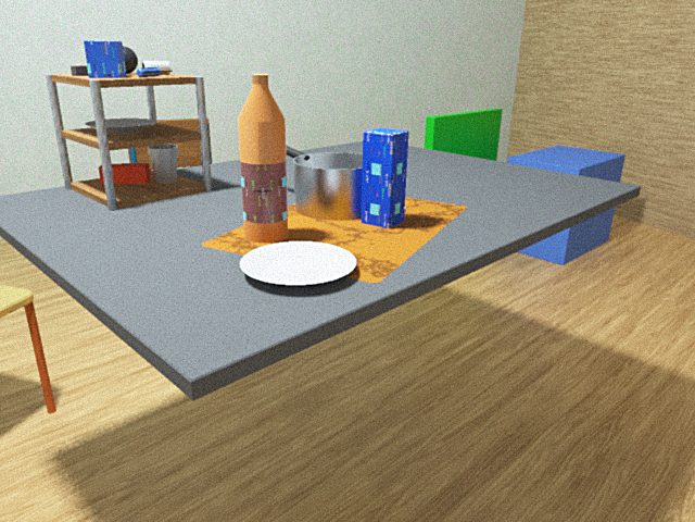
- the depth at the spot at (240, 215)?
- 1.25 m
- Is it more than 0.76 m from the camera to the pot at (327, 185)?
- Yes
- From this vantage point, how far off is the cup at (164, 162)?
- 1.42 m
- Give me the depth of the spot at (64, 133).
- 1.38 m
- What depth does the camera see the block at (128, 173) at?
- 1.43 m
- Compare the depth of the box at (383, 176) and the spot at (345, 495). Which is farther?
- The spot at (345, 495)
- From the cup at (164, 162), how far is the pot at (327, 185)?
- 0.49 m
